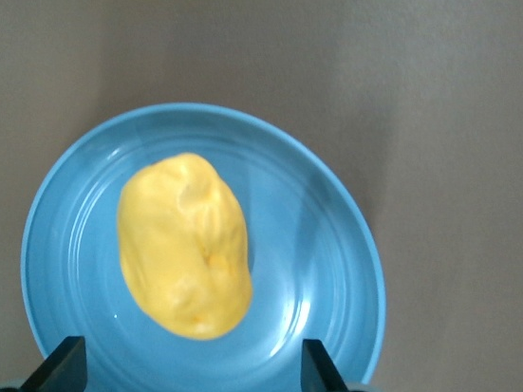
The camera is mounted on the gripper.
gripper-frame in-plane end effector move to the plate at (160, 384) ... 2.5 cm left and 4.9 cm down
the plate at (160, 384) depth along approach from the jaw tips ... 5.0 cm
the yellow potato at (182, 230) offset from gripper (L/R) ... 0.6 cm left
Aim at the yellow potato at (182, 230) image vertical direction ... up
